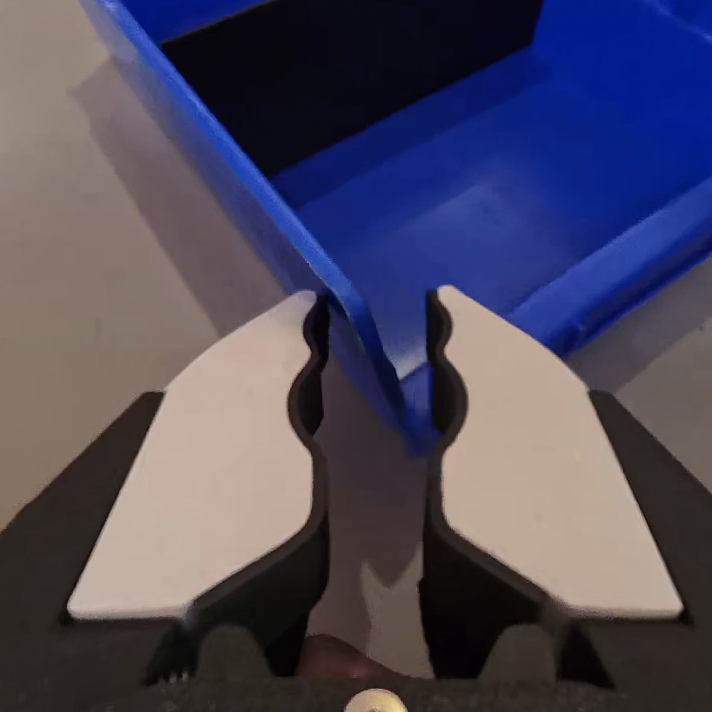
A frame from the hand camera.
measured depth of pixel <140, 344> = 0.224 m
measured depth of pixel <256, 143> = 0.235 m
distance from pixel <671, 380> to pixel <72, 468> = 0.201 m
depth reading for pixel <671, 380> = 0.205 m
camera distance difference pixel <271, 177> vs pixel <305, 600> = 0.179 m
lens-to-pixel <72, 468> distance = 0.082 m
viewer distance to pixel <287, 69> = 0.215 m
